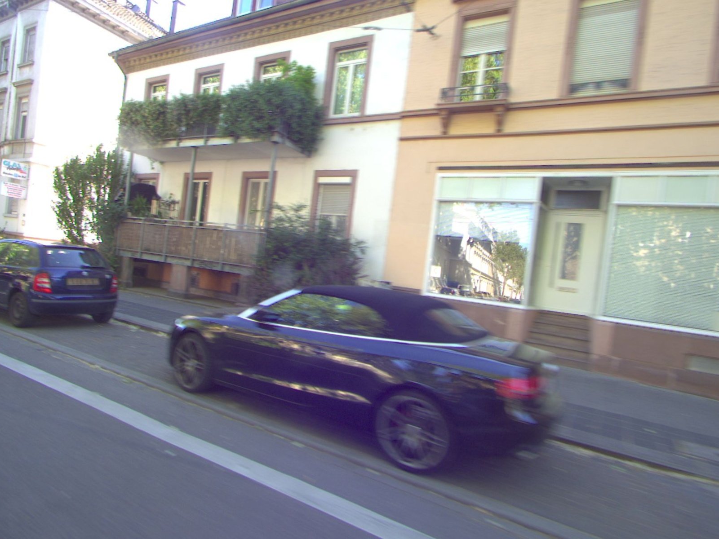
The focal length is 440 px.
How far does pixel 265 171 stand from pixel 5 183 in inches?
559

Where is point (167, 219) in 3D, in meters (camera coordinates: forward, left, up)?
(14.60, 6.44, 1.60)

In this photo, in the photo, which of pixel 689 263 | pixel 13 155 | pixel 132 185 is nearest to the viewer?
pixel 689 263

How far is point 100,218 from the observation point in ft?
44.2

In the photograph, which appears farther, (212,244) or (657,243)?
(212,244)

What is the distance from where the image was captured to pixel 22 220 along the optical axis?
19688 millimetres

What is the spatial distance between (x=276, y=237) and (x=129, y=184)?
660 cm

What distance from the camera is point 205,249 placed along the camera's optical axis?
1180 centimetres

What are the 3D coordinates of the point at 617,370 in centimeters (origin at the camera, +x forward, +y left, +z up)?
(835, -470, -179)

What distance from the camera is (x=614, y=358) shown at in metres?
8.43

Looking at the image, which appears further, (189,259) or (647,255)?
(189,259)

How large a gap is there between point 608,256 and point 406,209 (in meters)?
4.26

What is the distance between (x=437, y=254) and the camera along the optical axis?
1063 cm

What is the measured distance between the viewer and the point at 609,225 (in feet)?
31.2

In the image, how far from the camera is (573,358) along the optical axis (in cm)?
894

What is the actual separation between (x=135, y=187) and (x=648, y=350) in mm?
14430

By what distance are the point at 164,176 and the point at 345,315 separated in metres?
13.2

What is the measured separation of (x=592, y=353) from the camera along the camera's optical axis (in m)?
8.76

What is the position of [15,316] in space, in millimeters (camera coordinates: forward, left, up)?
(7197, 5827, -772)

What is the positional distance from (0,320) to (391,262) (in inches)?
314

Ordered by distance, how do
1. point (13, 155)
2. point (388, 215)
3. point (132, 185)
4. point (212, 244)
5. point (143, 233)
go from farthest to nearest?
1. point (13, 155)
2. point (132, 185)
3. point (143, 233)
4. point (212, 244)
5. point (388, 215)

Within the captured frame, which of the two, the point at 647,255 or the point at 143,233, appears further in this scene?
the point at 143,233

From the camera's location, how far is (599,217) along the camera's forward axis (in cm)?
969
